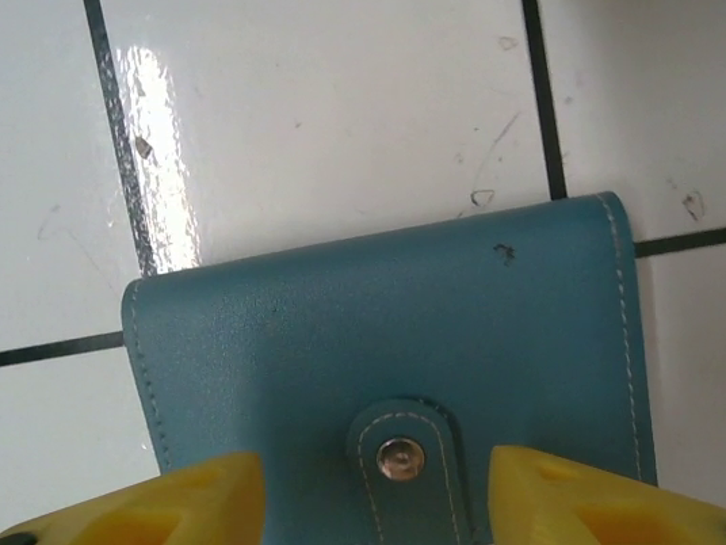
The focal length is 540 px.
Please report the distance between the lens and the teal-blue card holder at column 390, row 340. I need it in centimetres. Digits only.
11.1

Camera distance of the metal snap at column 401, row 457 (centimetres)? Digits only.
11.1

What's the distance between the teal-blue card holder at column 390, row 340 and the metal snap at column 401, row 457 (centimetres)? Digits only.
2.4

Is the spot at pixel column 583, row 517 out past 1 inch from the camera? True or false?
true

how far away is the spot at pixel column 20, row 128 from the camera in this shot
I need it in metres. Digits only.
0.131

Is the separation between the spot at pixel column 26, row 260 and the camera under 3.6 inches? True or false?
false

